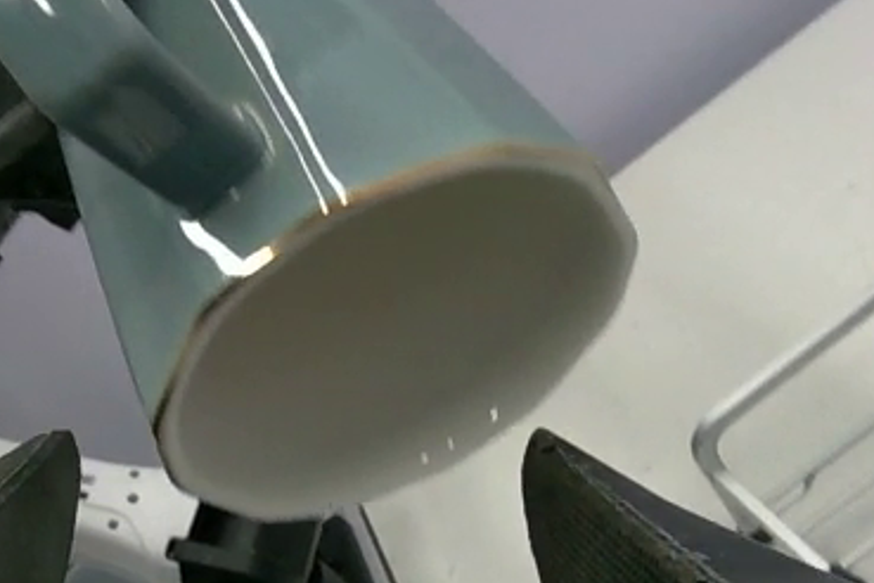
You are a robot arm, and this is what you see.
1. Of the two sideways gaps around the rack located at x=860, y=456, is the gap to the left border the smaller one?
No
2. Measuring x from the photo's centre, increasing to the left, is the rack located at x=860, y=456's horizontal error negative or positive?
Negative
